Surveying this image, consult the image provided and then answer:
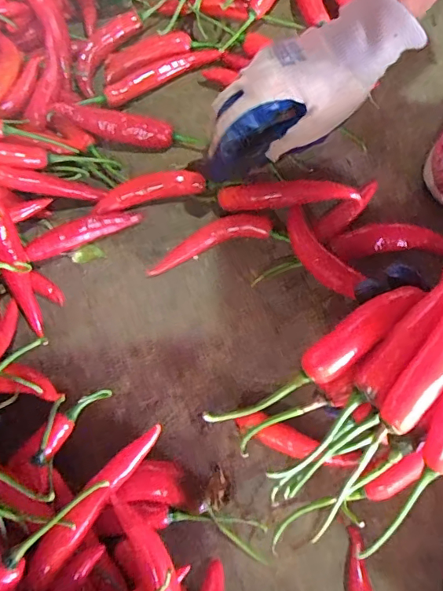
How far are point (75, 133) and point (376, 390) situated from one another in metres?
0.346

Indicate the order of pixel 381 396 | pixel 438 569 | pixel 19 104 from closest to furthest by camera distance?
pixel 381 396
pixel 438 569
pixel 19 104

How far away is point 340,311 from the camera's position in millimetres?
368

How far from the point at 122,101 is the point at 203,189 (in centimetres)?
12.6

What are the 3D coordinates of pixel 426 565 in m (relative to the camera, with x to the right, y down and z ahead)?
(0.140, 0.184, 0.321)

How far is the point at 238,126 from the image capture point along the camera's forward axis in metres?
0.324

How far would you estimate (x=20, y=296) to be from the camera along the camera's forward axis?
39.0 cm

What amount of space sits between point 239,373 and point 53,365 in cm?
15.2

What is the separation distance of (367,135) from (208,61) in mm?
169

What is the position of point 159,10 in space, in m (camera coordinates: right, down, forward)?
(-0.062, -0.287, 0.465)

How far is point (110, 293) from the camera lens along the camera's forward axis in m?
0.399

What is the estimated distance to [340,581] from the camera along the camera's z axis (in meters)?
0.322

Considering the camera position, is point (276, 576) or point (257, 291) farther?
point (257, 291)

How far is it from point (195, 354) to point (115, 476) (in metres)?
0.120

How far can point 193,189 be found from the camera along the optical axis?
40.4cm

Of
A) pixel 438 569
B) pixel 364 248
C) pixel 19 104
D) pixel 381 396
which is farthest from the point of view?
pixel 19 104

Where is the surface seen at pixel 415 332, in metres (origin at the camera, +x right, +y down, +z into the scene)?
(0.102, 0.019, 0.244)

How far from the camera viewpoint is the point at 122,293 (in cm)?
39.9

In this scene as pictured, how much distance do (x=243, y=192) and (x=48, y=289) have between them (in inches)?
7.13

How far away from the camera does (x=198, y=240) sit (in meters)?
0.394

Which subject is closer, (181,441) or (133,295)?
(181,441)

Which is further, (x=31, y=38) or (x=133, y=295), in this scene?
(x=31, y=38)

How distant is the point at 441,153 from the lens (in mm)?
389
